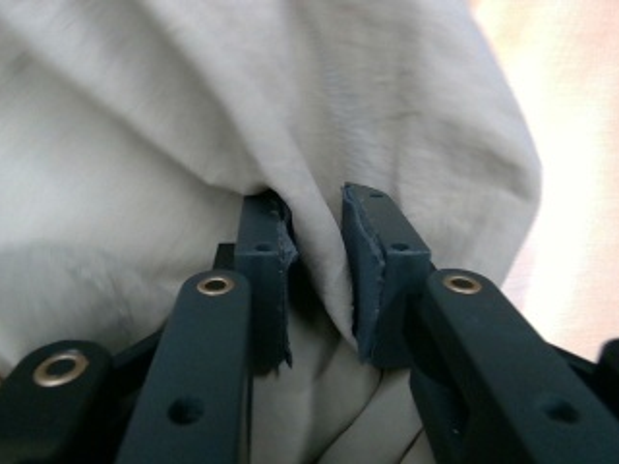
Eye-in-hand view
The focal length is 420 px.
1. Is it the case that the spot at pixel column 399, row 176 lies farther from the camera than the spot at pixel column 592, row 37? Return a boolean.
False
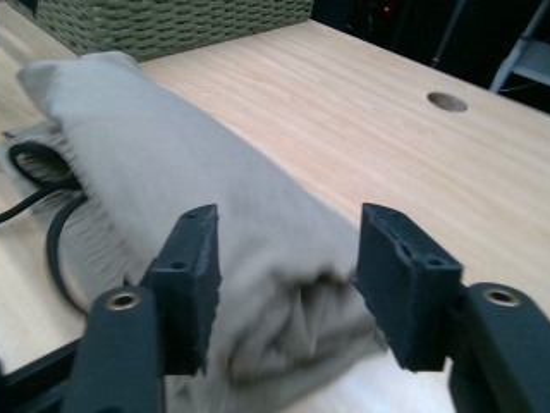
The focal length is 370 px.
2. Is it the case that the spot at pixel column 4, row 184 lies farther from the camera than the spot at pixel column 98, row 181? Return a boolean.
True
